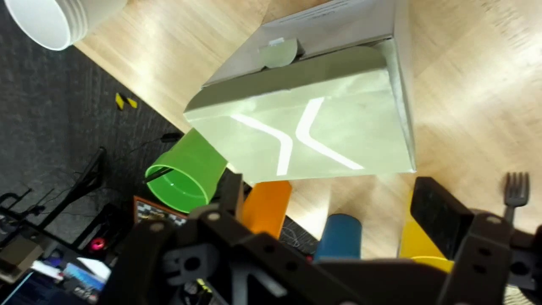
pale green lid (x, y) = (297, 126)
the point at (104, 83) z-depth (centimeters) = 192.7
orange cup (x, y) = (266, 207)
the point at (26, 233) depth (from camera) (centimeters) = 186.2
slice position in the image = Not in the image.
